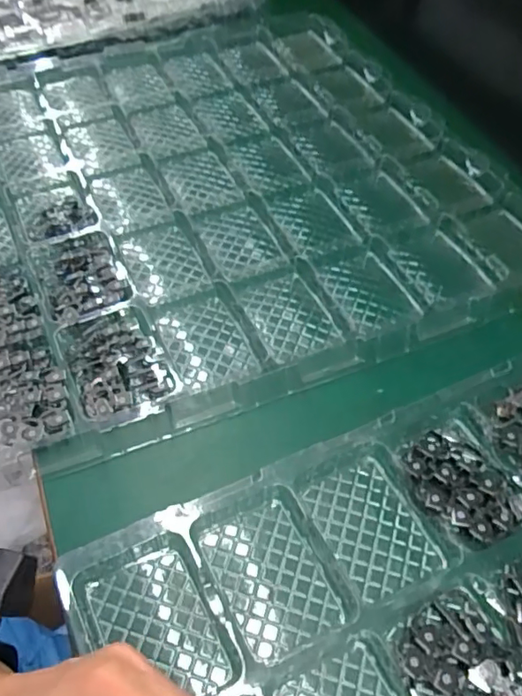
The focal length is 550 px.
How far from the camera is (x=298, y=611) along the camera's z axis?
295 mm

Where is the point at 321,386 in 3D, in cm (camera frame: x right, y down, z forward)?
(4.3, 3.1, 40.1)

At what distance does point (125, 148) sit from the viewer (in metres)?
0.568

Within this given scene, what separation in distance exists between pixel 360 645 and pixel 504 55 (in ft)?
5.497

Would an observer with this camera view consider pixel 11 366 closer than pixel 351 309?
Yes

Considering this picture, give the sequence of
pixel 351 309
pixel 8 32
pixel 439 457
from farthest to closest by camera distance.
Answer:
pixel 8 32 > pixel 351 309 > pixel 439 457

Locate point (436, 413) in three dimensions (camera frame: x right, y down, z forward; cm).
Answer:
(11.9, 4.9, 38.2)

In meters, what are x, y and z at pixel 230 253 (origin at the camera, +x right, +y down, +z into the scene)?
(-0.029, -0.077, 0.487)

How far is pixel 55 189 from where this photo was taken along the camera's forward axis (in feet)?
1.740

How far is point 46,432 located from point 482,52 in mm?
1631

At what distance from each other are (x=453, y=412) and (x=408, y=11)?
1384 millimetres

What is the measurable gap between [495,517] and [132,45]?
63.8cm

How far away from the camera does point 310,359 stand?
41.4cm

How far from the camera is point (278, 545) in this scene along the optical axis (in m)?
0.319

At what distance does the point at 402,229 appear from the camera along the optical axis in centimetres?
50.8

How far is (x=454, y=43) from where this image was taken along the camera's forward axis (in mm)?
1557

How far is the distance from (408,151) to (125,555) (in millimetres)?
473

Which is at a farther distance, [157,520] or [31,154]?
[31,154]

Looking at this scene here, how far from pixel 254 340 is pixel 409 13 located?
1363 millimetres

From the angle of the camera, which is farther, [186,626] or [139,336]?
[139,336]

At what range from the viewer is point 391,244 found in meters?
0.503

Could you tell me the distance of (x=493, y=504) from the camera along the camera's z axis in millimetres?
337

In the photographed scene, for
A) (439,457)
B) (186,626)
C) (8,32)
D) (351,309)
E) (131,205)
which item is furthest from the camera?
(8,32)
